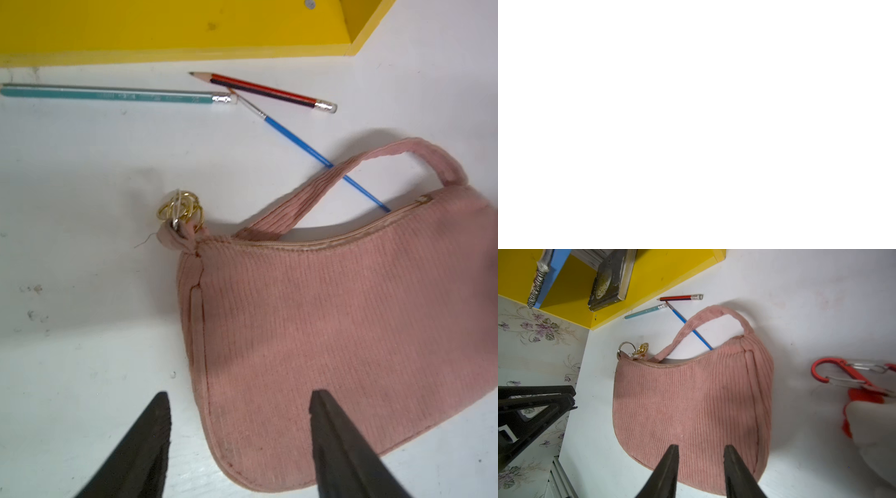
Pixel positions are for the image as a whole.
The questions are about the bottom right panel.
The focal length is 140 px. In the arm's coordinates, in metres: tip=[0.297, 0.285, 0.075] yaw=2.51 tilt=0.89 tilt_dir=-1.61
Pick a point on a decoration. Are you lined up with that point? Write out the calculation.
Decoration: pixel (853, 375)
Going straight down, the gripper lands at: (722, 442)
Error right in the picture ≈ 0.097 m
Error up in the picture ≈ 0.050 m
Picture right, in the arm's axes = (cos(yaw), sin(yaw)) = (cos(2.51), sin(2.51)) = (-0.807, 0.590)
Picture up, in the arm's axes = (-sin(yaw), cos(yaw)) = (-0.590, -0.807)
Move = error right × picture right + error up × picture up = 0.097 × (-0.807, 0.590) + 0.050 × (-0.590, -0.807) = (-0.108, 0.017) m
Goal = tip + move = (0.297, 0.285) + (-0.108, 0.017) = (0.189, 0.302) m
Distance to move = √((-0.108)² + 0.017²) = 0.109 m
Lined up (within 0.02 m)? 0.109 ≥ 0.02, so no
